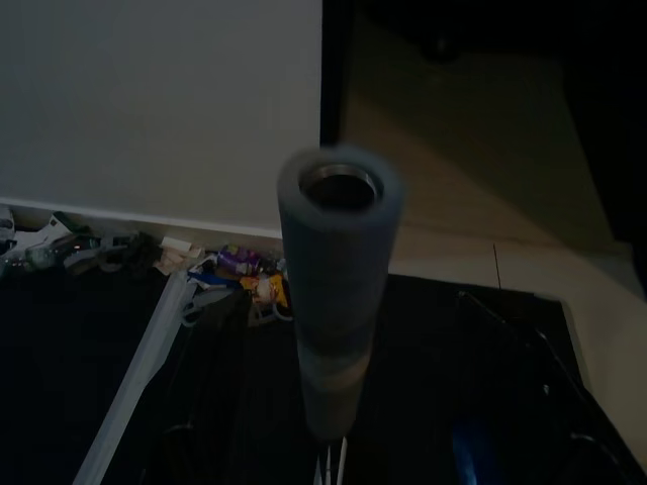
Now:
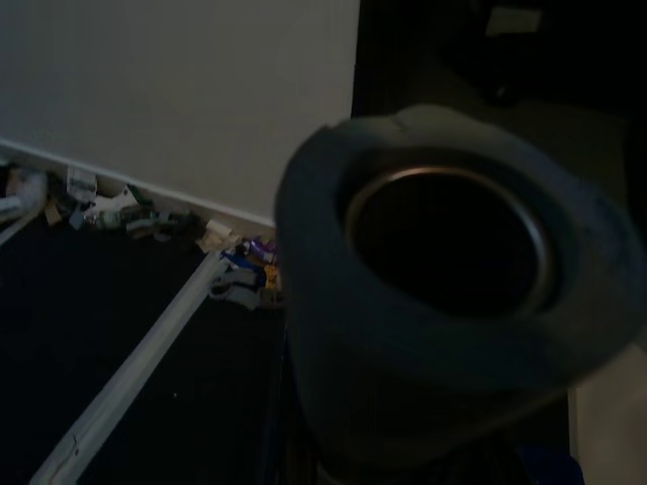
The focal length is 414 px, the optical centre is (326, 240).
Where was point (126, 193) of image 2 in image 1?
[55, 223]
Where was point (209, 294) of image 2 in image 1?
[183, 323]
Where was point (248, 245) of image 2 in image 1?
[215, 257]
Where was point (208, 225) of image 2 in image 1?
[163, 244]
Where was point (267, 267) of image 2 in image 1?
[243, 279]
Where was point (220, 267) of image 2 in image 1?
[189, 289]
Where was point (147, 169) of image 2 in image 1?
[74, 191]
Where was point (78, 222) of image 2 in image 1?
[1, 268]
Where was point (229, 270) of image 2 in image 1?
[200, 290]
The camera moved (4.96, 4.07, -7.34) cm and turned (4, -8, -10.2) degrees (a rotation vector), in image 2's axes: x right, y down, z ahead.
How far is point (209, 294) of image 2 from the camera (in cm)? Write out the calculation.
Match in image 1: (183, 323)
Lens distortion: small
Corrected for the turn = (183, 323) rotated by (-4, 8, 10.2) degrees = (229, 328)
Shift in y = 328 - 294 = 34 px
Pixels from centre = 328 - 240 = 88 px
Depth = (focal length · move down - pixels from centre · move ahead) / shift = (414 · 4.07 - 88 · (-7.34)) / 34 = (1684.98 - (-645.92)) / 34 = 2330.9 / 34 = 68.6 cm
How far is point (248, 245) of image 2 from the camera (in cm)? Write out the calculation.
Match in image 1: (215, 257)
Lens distortion: small
Corrected for the turn = (215, 257) rotated by (-4, 8, 10.2) degrees = (271, 271)
Shift in y = 271 - 245 = 26 px
Pixels from centre = 271 - 240 = 31 px
Depth = (focal length · move down - pixels from centre · move ahead) / shift = (414 · 4.07 - 31 · (-7.34)) / 26 = (1684.98 - (-227.54)) / 26 = 1912.52 / 26 = 73.6 cm
